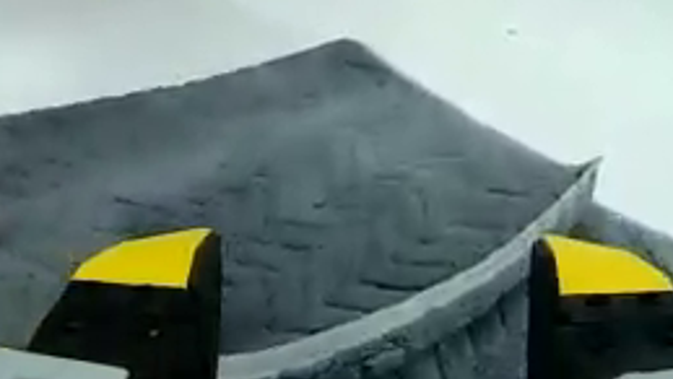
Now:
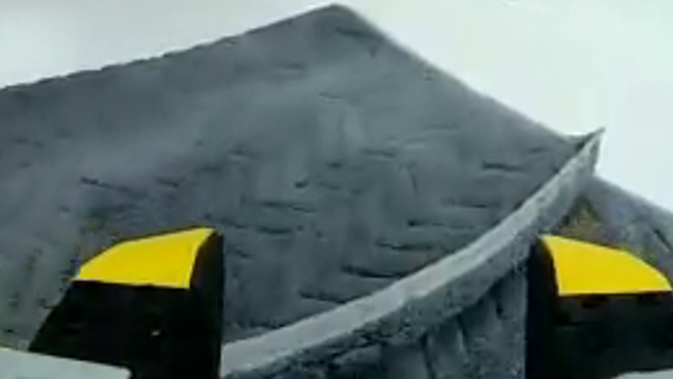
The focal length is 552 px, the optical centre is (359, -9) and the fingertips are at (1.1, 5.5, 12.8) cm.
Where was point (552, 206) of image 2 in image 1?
[553, 229]
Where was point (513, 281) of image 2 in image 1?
[516, 293]
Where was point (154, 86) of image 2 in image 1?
[176, 112]
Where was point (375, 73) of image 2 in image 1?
[384, 104]
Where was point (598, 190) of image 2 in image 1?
[596, 215]
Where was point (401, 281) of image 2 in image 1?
[420, 294]
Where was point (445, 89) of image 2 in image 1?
[449, 119]
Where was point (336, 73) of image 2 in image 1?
[348, 104]
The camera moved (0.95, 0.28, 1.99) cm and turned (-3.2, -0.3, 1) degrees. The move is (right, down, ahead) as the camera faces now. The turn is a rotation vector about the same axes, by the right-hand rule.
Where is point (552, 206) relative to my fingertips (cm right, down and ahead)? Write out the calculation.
Match in image 1: (553, 229)
Lens distortion: too large to triangulate
Estimated depth ≈ 21.2 cm
Right of the camera ≈ 8.2 cm
Down from the camera ≈ 9.1 cm
Offset = (right, down, depth) − fingertips = (8.2, 9.1, 21.2) − (1.1, 5.5, 12.8) = (7.1, 3.6, 8.4) cm
Between the fingers? no
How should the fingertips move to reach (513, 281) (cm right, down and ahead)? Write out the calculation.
Match in image 1: (516, 293)
Lens distortion: too large to triangulate
Estimated depth ≈ 18.4 cm
Right of the camera ≈ 5.9 cm
Down from the camera ≈ 11.1 cm
Offset = (right, down, depth) − fingertips = (5.9, 11.1, 18.4) − (1.1, 5.5, 12.8) = (4.8, 5.6, 5.6) cm
Between the fingers? no
